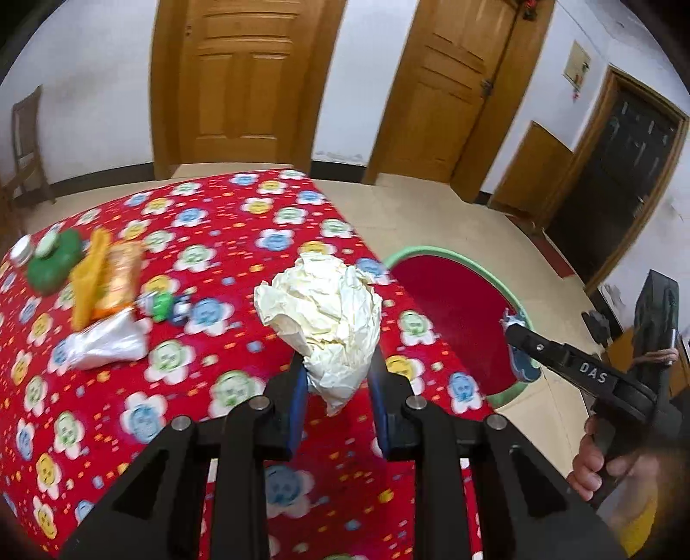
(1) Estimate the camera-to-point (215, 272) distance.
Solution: 0.23 metres
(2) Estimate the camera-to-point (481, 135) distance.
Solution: 1.60 metres
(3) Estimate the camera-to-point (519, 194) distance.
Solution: 1.88 metres
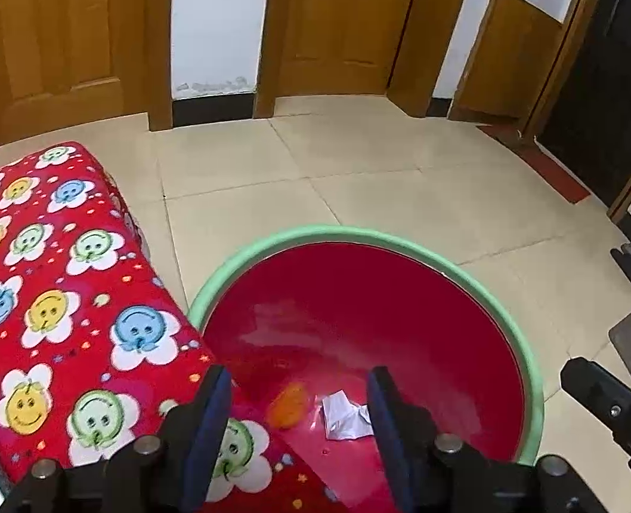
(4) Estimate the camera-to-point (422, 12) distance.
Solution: 1.58 metres
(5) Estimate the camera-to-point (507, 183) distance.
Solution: 1.59 metres
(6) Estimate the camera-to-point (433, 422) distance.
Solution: 0.08 metres
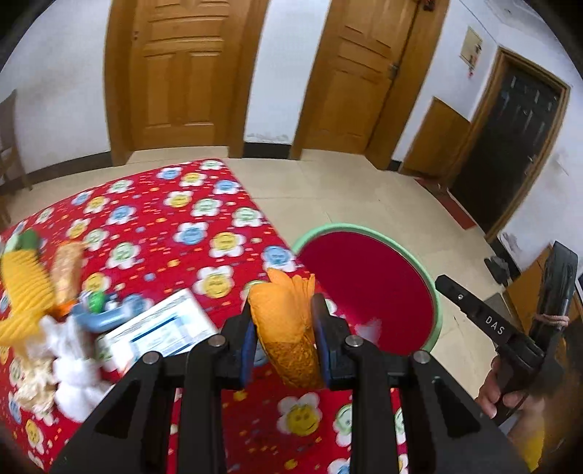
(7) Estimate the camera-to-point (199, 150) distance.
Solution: 1.47 metres
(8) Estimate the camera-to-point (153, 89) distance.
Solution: 1.07 metres
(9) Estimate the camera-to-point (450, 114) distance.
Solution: 1.50 metres
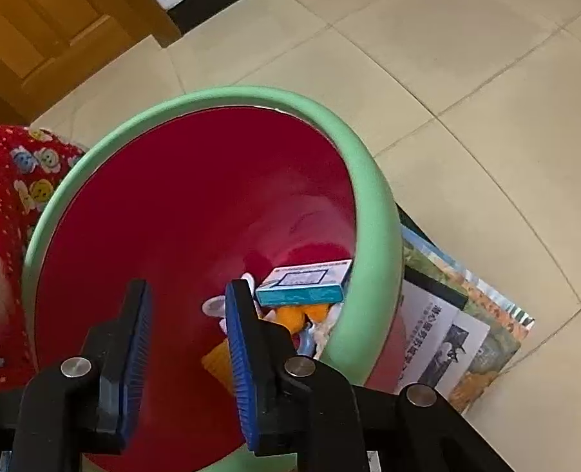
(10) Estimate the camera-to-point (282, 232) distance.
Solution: 0.37 metres
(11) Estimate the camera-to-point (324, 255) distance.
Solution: 0.39 metres
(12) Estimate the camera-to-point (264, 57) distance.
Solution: 1.12 metres
